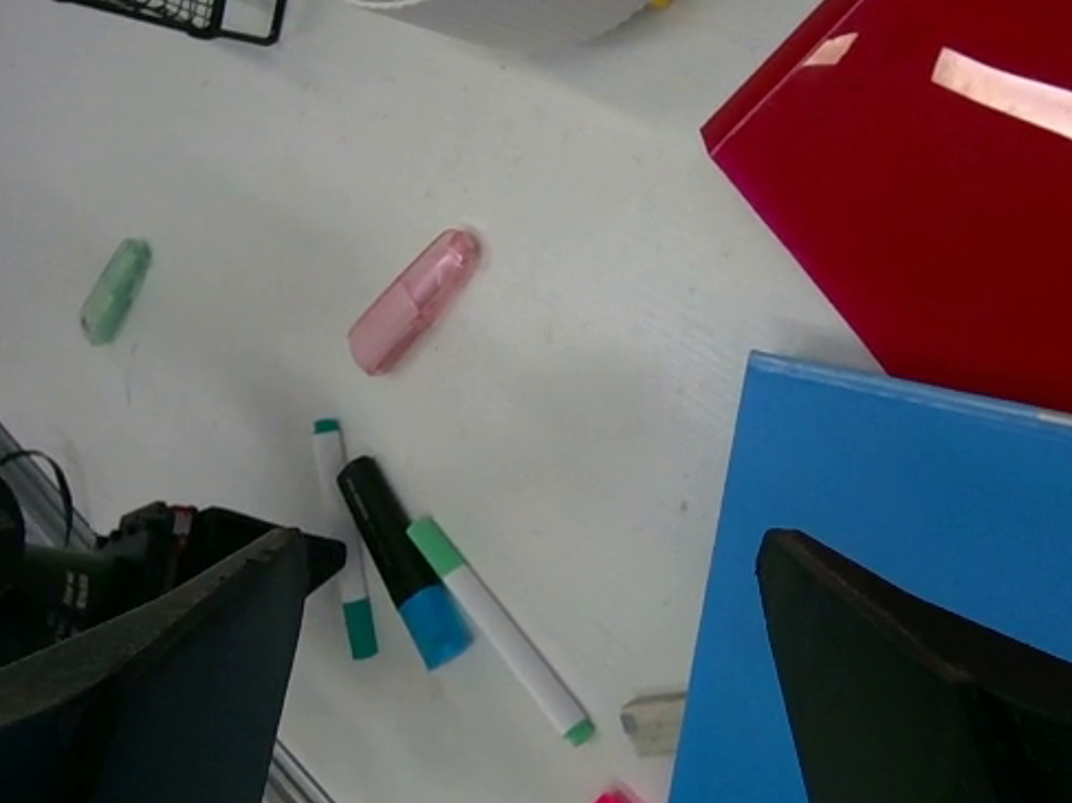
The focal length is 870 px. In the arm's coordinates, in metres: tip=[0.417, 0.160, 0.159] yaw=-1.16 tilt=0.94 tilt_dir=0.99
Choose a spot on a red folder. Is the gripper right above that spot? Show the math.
Red folder: pixel (1015, 192)
Where the gripper would land: (820, 450)
Gap right in the picture ~ 0.048 m
Gap up in the picture ~ 0.076 m
Picture right, in the arm's axes = (cos(yaw), sin(yaw)) = (cos(-1.16), sin(-1.16)) = (0.399, -0.917)
Picture up, in the arm's axes = (-sin(yaw), cos(yaw)) = (0.917, 0.399)
Move = gap right * picture right + gap up * picture up = 0.048 * (0.399, -0.917) + 0.076 * (0.917, 0.399) = (0.089, -0.014) m
Target = tip + move = (0.417, 0.160) + (0.089, -0.014) = (0.506, 0.146) m
Distance to move = sqrt(0.089**2 + (-0.014)**2) = 0.090 m
Lined up (within 0.02 m)? 0.090 >= 0.02, so no
